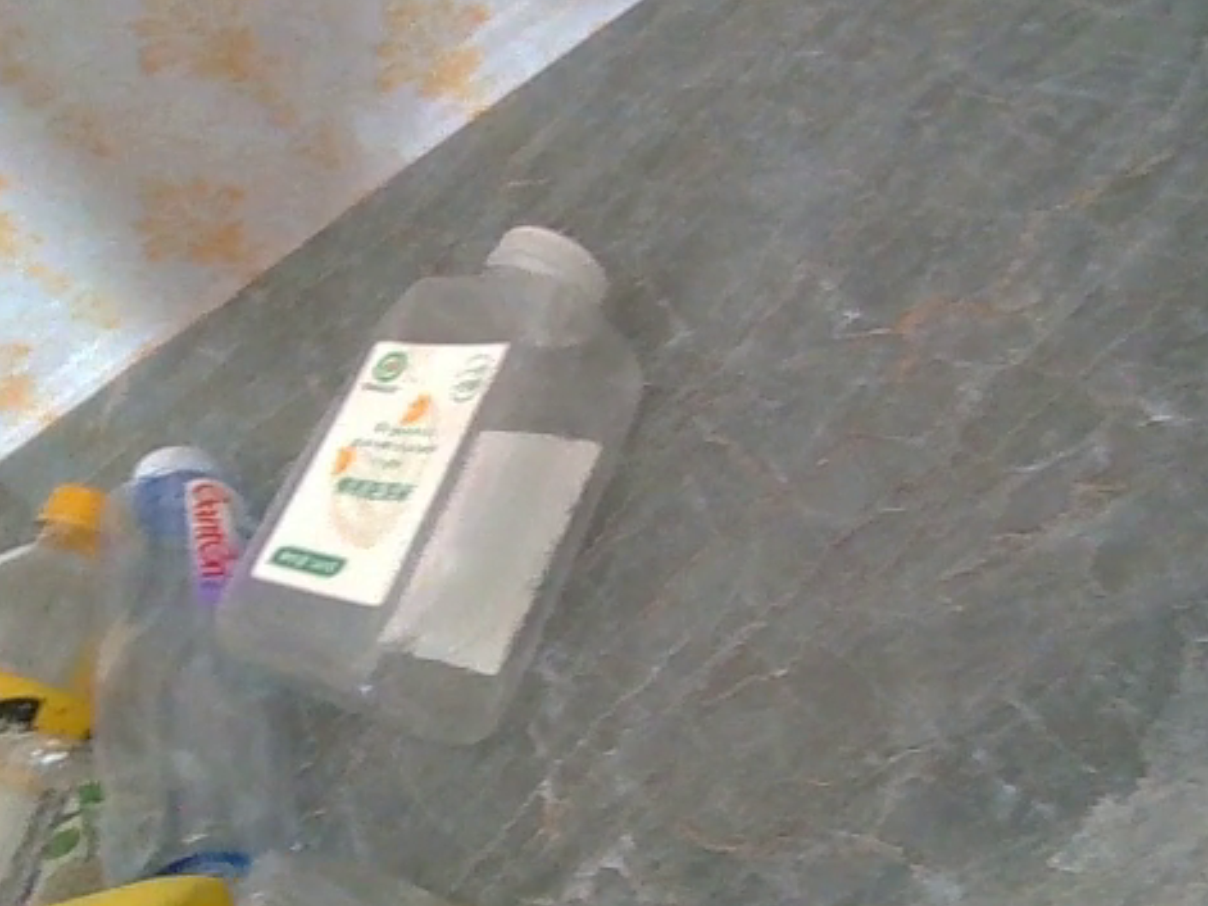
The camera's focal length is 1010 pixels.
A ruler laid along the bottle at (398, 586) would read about 164 mm.
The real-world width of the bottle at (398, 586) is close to 91 mm.
